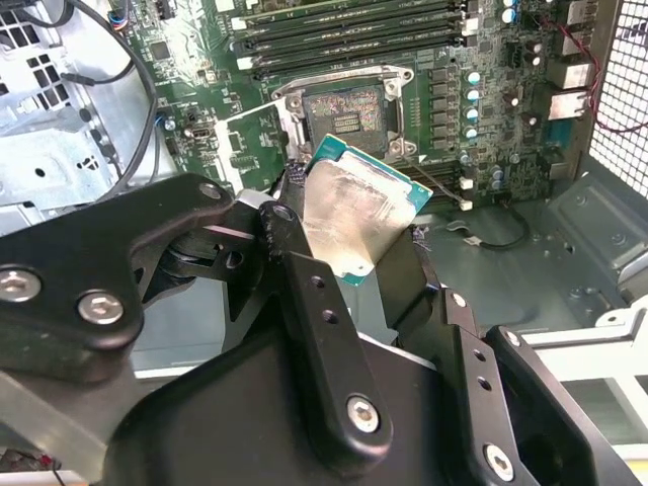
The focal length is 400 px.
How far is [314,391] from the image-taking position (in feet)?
0.209

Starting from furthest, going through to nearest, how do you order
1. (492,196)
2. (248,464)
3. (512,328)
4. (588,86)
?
(492,196)
(588,86)
(512,328)
(248,464)

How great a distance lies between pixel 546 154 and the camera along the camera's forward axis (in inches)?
12.11

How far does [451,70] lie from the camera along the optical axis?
0.920 feet

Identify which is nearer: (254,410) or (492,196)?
(254,410)

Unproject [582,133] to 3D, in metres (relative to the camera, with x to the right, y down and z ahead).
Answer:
(0.182, -0.075, 0.277)

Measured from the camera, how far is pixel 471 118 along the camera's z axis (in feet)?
0.972

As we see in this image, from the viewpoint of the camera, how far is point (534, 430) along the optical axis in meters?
0.093

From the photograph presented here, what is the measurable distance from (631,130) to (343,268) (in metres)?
0.198

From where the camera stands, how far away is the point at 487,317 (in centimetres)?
25.1

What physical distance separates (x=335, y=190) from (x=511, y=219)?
0.236 metres

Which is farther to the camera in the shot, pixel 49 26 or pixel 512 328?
pixel 49 26

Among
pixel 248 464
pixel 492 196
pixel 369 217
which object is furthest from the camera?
pixel 492 196

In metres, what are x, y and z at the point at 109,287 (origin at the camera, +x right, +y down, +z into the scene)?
(-0.034, 0.007, 0.064)

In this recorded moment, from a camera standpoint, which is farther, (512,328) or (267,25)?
(267,25)

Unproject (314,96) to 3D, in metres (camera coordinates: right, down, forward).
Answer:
(-0.006, -0.105, 0.291)

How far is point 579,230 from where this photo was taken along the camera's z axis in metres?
0.257

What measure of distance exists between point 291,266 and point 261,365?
0.025 metres

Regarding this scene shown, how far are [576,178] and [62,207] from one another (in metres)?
0.358

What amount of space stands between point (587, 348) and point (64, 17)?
378 millimetres

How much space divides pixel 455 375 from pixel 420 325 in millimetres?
32

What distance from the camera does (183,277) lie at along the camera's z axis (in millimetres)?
100

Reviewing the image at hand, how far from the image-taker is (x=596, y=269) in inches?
9.30
